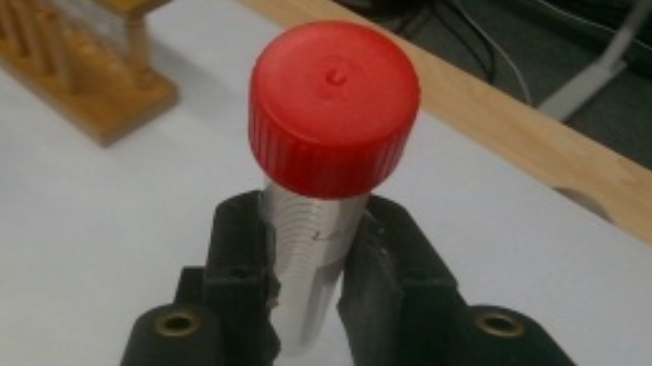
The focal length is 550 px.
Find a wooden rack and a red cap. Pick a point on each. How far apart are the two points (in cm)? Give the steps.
Wooden rack: at (91, 76), depth ≈ 37.4 cm
Red cap: at (332, 81), depth ≈ 6.1 cm
Offset in the image plane ≈ 14.2 cm
Depth offset = 37.4 - 6.1 = 31.3 cm
Straight-line distance = √(offset in the image plane² + depth offset²) = √(14.2² + 31.3²) = 34.4 cm
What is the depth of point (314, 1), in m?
0.522
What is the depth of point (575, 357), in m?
0.274
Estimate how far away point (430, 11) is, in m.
1.691
